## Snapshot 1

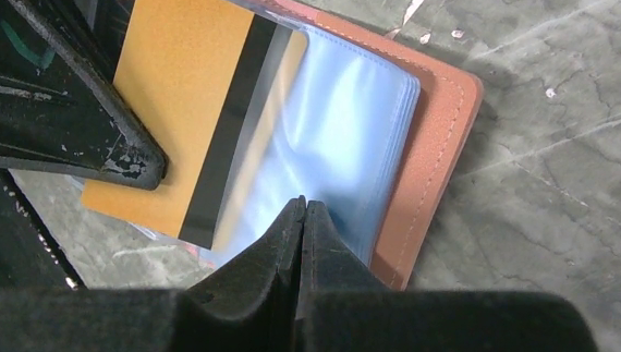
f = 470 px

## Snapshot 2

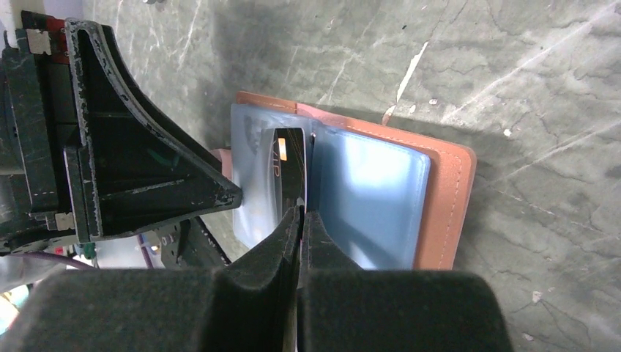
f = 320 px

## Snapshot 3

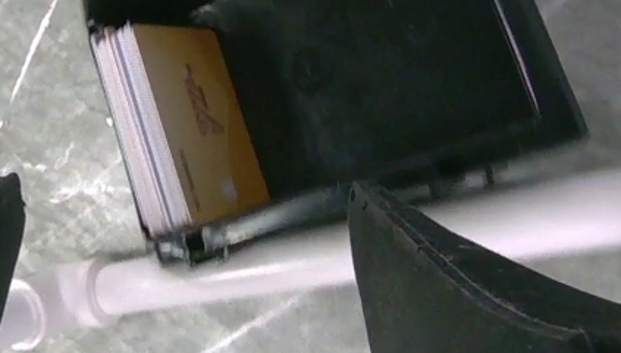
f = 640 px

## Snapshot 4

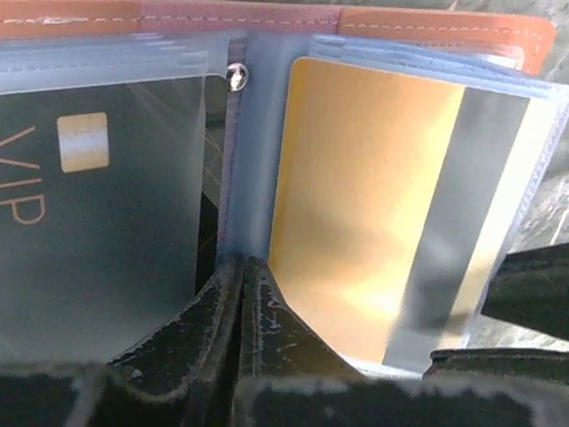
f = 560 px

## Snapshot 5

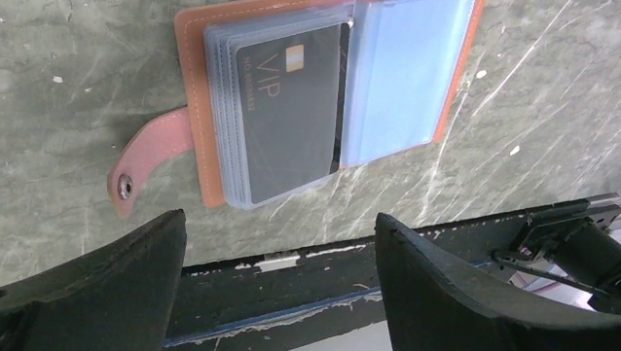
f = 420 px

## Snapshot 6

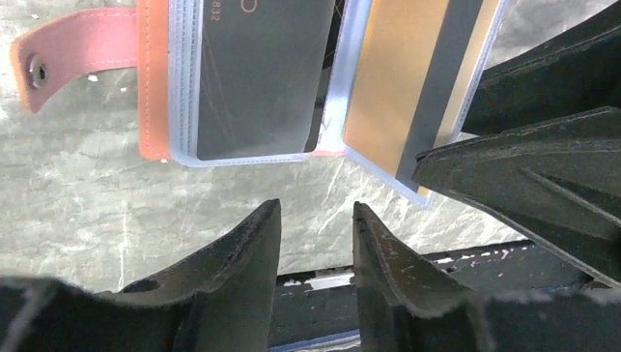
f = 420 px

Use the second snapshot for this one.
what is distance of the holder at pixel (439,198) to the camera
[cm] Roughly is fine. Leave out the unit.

12

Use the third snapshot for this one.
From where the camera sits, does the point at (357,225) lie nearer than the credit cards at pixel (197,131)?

yes

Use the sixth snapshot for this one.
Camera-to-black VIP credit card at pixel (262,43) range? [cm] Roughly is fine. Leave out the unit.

15

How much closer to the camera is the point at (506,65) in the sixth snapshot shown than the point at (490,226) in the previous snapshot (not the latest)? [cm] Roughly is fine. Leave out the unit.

26

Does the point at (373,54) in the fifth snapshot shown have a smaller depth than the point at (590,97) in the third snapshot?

yes

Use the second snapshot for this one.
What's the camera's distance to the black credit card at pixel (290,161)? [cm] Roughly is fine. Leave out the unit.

15

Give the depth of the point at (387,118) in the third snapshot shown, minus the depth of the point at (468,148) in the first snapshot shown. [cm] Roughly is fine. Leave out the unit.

14

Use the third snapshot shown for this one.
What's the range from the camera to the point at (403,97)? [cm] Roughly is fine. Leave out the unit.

27

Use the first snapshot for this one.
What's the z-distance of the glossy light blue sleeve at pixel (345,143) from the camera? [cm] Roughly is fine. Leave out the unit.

14

